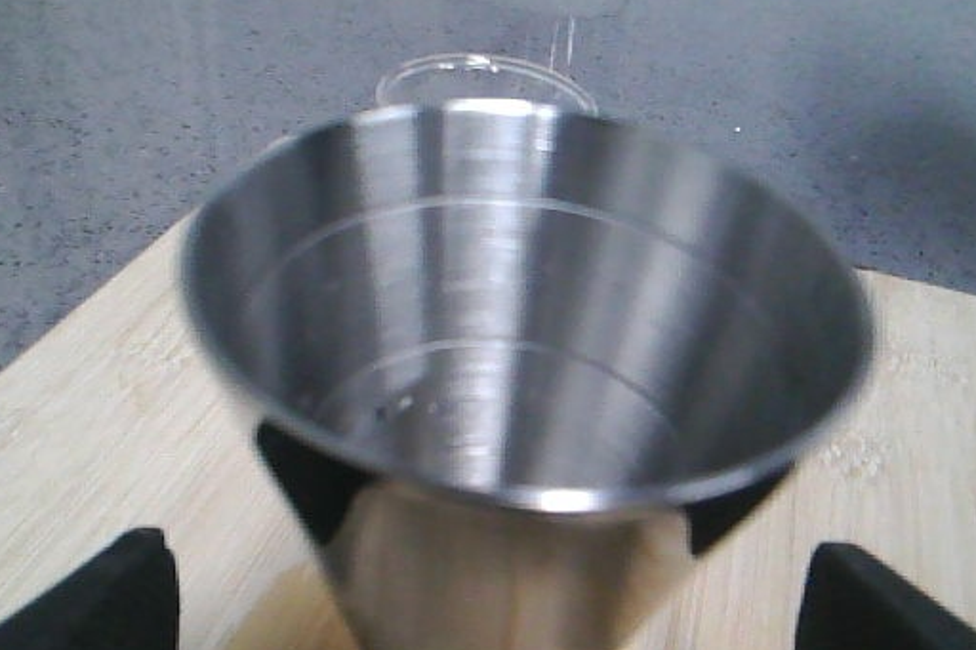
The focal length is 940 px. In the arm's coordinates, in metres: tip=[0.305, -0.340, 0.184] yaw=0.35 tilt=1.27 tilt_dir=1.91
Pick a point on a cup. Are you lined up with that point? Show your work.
Cup: at (517, 334)
Going straight down, the gripper lands at: (493, 600)
Error right in the image ≈ 0.001 m
Error up in the image ≈ 0.007 m
Image right, in the arm's axes = (cos(yaw), sin(yaw)) = (cos(0.35), sin(0.35)) = (0.939, 0.343)
Image up, in the arm's axes = (-sin(yaw), cos(yaw)) = (-0.343, 0.939)
Move = error right × image right + error up × image up = 0.001 × (0.939, 0.343) + 0.007 × (-0.343, 0.939) = (-0.001, 0.007) m
Target = tip + move = (0.305, -0.340) + (-0.001, 0.007) = (0.304, -0.333) m
Distance to move = √((-0.001)² + 0.007²) = 0.007 m
Lined up (within 0.02 m)? 0.007 < 0.02, so yes
